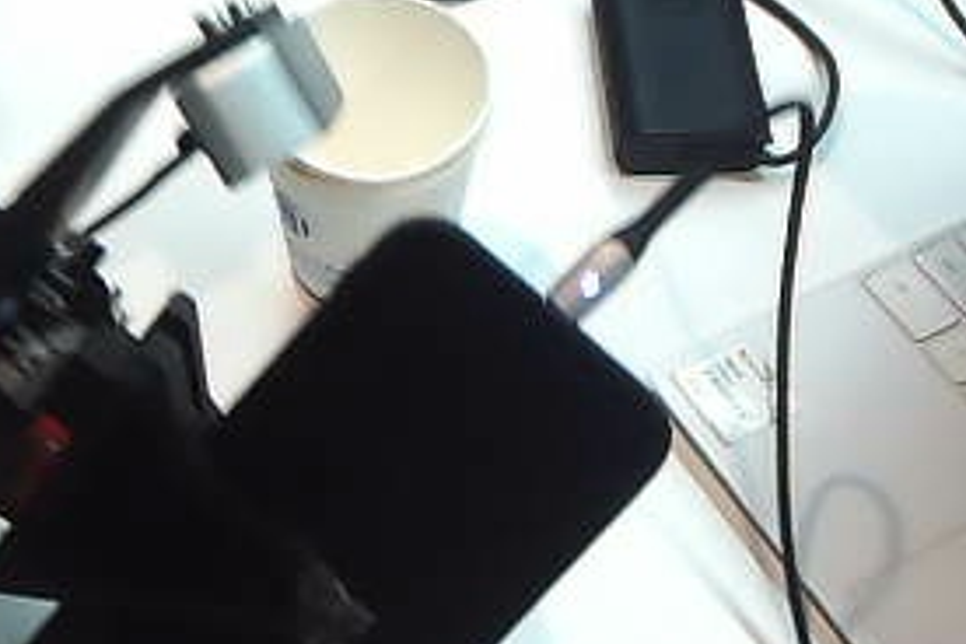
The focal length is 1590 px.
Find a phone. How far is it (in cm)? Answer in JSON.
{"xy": [351, 544], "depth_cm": 37.1}
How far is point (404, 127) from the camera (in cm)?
47.6
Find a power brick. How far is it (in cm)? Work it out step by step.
Location: (680, 54)
Opposite edges: (598, 69), (751, 46)
Apparent span = sqrt((751 - 598)**2 + (69 - 46)**2) = 155 px
Physical span ~ 5.4 cm
Depth = focal length * physical span / apparent span = 1590 * 5.4 / 155 = 55.4 cm
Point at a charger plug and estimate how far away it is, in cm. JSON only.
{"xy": [586, 264], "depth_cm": 51.0}
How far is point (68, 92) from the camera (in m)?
0.601
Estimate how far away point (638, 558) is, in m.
0.485
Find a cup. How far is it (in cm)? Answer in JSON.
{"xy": [369, 141], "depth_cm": 47.8}
